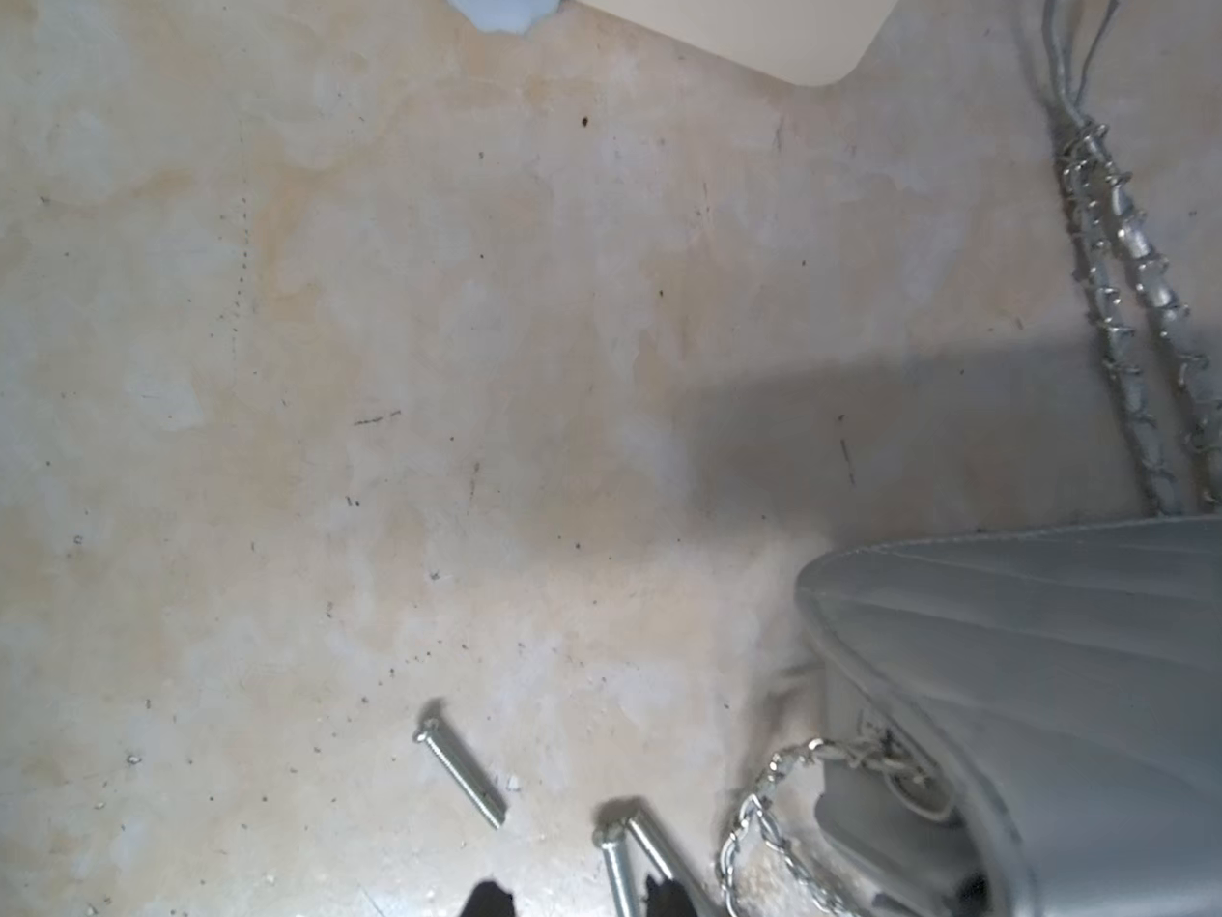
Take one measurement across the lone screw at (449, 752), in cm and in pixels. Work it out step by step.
True size: about 3.5 cm
Edge pixels: (422, 710), (500, 828)
Apparent size = sqrt((500 - 422)^2 + (828 - 710)^2) = 141 px
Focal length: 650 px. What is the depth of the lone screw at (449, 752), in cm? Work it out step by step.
Depth = focal length * true size / apparent size = 650 * 3.5 / 141 = 16.1 cm
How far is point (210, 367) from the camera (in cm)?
17.0
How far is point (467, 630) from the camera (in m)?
0.173
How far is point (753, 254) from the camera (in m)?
0.170
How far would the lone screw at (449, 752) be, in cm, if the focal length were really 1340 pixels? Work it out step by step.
Depth = focal length * true size / apparent size = 1340 * 3.5 / 141 = 33.3 cm
